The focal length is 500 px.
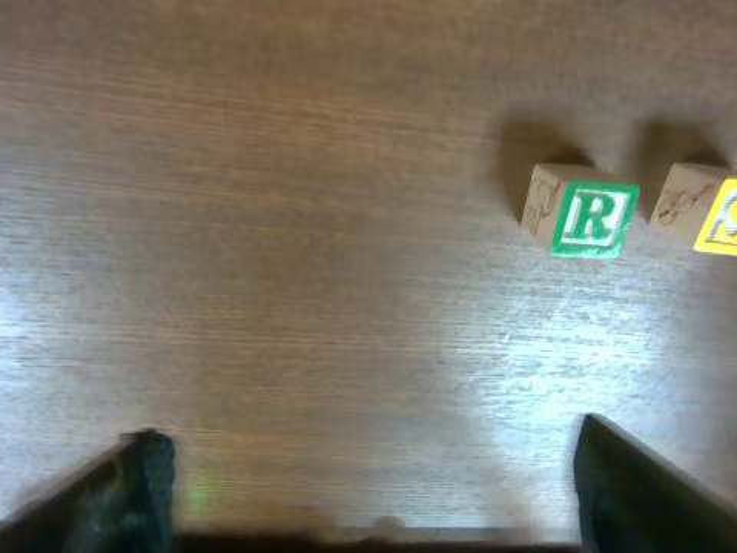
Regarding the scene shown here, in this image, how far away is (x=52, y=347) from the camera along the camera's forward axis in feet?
0.742

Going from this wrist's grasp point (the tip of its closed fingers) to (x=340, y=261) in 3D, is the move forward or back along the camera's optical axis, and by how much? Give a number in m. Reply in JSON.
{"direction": "forward", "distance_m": 0.129}

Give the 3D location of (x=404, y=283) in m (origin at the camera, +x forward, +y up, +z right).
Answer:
(0.232, -0.003, 0.017)

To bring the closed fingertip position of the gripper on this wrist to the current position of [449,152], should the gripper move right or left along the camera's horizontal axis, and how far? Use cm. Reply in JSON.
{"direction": "right", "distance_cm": 3.7}

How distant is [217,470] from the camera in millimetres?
268

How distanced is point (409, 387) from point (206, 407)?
10.3 cm

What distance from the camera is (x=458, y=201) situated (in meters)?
0.217

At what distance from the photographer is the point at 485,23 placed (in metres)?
0.189

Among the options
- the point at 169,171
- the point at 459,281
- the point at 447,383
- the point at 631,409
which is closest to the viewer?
the point at 169,171

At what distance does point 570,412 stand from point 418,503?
0.102 metres

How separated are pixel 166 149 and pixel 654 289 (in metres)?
0.234

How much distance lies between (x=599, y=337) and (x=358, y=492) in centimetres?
15.7

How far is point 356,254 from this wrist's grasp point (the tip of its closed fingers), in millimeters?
135

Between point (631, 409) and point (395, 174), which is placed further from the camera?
point (631, 409)

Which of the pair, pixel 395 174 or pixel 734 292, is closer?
pixel 395 174

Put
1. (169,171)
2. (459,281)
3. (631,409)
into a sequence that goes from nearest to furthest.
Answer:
1. (169,171)
2. (459,281)
3. (631,409)

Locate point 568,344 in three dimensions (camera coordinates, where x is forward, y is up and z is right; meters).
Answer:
(0.256, -0.035, 0.102)

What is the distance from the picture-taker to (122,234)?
0.208 metres

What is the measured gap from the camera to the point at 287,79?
0.622 feet

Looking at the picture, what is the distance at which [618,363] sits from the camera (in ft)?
0.868

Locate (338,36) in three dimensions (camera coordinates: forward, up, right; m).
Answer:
(0.185, 0.090, -0.011)

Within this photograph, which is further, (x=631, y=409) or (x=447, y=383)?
(x=631, y=409)

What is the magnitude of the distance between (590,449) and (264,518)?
24.9 centimetres

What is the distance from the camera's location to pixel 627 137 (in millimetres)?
213

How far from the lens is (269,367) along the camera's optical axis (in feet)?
0.798

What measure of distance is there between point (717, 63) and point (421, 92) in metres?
0.123

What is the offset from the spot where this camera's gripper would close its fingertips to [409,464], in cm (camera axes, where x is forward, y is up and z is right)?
(18.5, -7.2, 2.6)
